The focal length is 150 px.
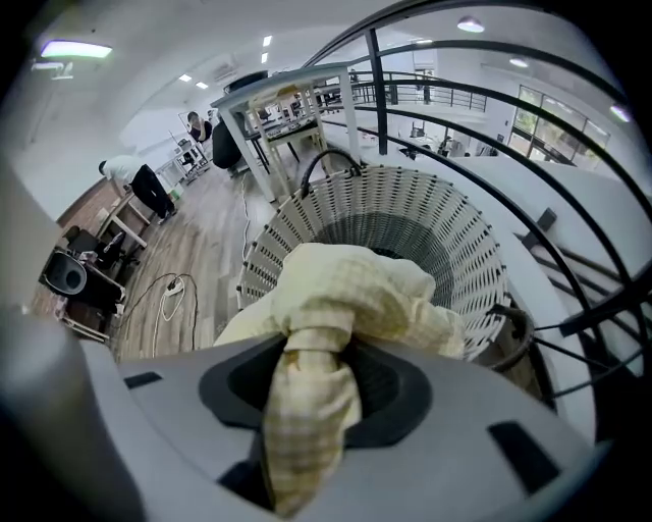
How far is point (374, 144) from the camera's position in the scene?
1.07 m

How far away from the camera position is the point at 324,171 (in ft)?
3.97

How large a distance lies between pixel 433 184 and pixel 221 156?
83.13 inches

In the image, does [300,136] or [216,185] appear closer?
[300,136]

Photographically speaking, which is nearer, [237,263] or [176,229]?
[237,263]

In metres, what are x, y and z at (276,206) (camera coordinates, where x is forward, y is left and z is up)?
(1.054, 0.291, 0.390)

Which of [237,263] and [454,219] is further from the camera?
[237,263]

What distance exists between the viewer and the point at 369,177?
30.7 cm

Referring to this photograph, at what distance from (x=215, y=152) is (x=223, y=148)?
0.14 meters

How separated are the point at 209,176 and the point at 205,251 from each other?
92.87 inches

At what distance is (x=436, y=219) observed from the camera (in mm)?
298

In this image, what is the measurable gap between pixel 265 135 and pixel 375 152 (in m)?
0.79

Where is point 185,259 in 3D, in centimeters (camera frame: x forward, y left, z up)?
(102.4, 105.7, 1.1)

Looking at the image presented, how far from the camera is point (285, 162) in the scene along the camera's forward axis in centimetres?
154.3

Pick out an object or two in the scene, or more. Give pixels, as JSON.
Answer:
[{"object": "cloth", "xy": [341, 297]}]

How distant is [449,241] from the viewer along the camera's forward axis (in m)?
0.28

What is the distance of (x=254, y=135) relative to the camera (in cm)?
111.2

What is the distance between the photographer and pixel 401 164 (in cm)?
83.2
